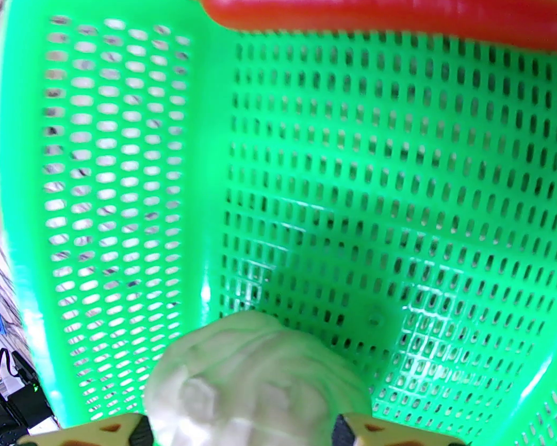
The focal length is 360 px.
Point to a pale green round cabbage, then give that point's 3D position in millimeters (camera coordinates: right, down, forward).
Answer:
(256, 378), at (-7, 53, 114)

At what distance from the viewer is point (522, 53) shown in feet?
0.334

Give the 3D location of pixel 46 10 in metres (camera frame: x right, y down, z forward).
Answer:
(-0.081, -0.078, 0.089)

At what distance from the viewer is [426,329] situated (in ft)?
0.485

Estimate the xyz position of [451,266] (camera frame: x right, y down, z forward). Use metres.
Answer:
(0.074, 0.018, 0.137)

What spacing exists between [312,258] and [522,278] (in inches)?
3.89

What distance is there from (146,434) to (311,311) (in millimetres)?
106

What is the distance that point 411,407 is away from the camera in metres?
0.159

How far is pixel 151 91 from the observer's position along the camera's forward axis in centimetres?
14.1

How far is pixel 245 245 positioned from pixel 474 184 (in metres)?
0.112

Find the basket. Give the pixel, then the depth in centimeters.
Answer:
(417, 218), 13.9 centimeters

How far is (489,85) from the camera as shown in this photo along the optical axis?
0.370 ft

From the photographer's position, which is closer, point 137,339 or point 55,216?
point 55,216

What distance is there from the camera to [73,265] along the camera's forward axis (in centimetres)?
13.2

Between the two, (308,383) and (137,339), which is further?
(137,339)

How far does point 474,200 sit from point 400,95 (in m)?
0.051

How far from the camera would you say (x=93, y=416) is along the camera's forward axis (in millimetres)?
155

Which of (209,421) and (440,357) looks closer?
(209,421)

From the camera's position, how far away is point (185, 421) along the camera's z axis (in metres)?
0.103
